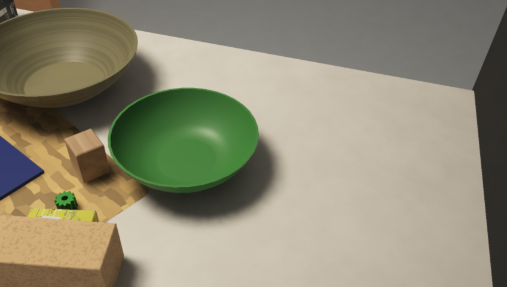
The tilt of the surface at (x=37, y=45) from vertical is 47°.
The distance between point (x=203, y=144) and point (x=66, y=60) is 28.5 cm.
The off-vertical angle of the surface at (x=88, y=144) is 90°.
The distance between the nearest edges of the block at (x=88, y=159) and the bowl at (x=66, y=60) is 5.7 cm.
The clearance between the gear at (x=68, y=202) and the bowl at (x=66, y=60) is 12.4 cm.
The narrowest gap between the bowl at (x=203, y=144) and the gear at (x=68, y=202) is 5.7 cm.
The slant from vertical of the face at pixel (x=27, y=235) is 90°.
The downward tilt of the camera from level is 43°.
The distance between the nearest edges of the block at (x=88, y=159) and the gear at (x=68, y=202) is 2.6 cm.
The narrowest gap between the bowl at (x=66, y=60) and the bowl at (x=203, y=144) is 4.7 cm.
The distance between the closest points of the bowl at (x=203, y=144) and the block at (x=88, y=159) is 0.6 cm.
